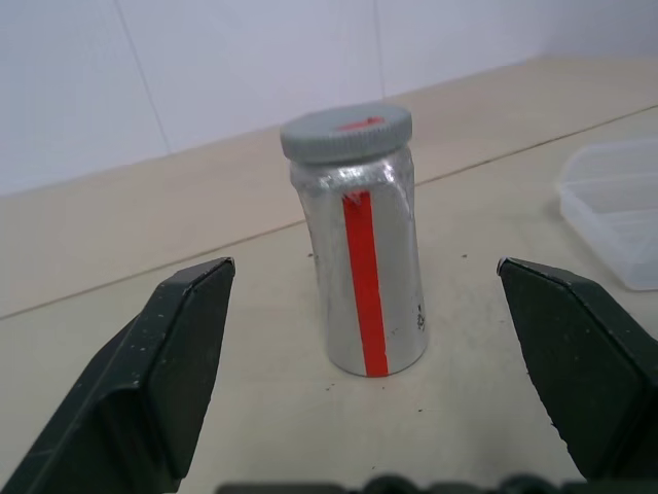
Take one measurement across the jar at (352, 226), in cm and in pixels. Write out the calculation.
Physical size ≈ 11.9 cm
Endpoints: (344, 107), (363, 375)
Apparent size = sqrt((363 - 344)^2 + (375 - 107)^2) = 269 px
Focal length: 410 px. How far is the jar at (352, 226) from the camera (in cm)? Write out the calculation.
Distance from the camera = focal length * physical size / apparent size = 410 * 11.9 / 269 = 18.1 cm
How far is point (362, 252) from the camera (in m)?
0.161
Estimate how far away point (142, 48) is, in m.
0.588
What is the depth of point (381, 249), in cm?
16.2
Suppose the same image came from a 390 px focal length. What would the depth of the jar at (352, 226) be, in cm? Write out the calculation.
Distance from the camera = focal length * physical size / apparent size = 390 * 11.9 / 269 = 17.3 cm
